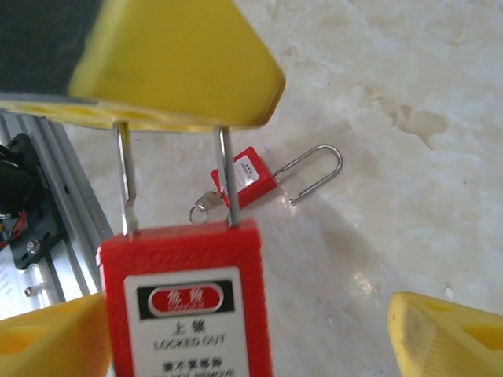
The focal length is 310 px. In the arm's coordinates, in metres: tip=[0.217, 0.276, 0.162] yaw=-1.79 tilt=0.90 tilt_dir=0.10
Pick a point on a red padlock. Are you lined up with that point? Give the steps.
Red padlock: at (188, 314)
Where the gripper would land if lowered straight down: (253, 308)
Offset right in the image ≈ -0.006 m
Offset up in the image ≈ -0.001 m
Image right, in the arm's axes = (cos(yaw), sin(yaw)) = (cos(-1.79), sin(-1.79)) = (-0.217, -0.976)
Image up, in the arm's axes = (-sin(yaw), cos(yaw)) = (0.976, -0.217)
Move = offset right × image right + offset up × image up = -0.006 × (-0.217, -0.976) + (-0.001) × (0.976, -0.217) = (0.000, 0.006) m
New position = tip + move = (0.217, 0.276) + (0.000, 0.006) = (0.217, 0.282) m
Length of the move = √(0.000² + 0.006²) = 0.006 m
Lined up (within 0.02 m)? 0.006 < 0.02, so yes
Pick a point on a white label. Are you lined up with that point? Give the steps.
White label: at (194, 334)
Where the gripper would land if lowered straight down: (253, 308)
Offset right in the image ≈ -0.005 m
Offset up in the image ≈ -0.006 m
Image right, in the arm's axes = (cos(yaw), sin(yaw)) = (cos(-1.79), sin(-1.79)) = (-0.217, -0.976)
Image up, in the arm's axes = (-sin(yaw), cos(yaw)) = (0.976, -0.217)
Move = offset right × image right + offset up × image up = -0.005 × (-0.217, -0.976) + (-0.006) × (0.976, -0.217) = (-0.005, 0.006) m
New position = tip + move = (0.217, 0.276) + (-0.005, 0.006) = (0.212, 0.282) m
Length of the move = √((-0.005)² + 0.006²) = 0.008 m
Lined up (within 0.02 m)? 0.008 < 0.02, so yes
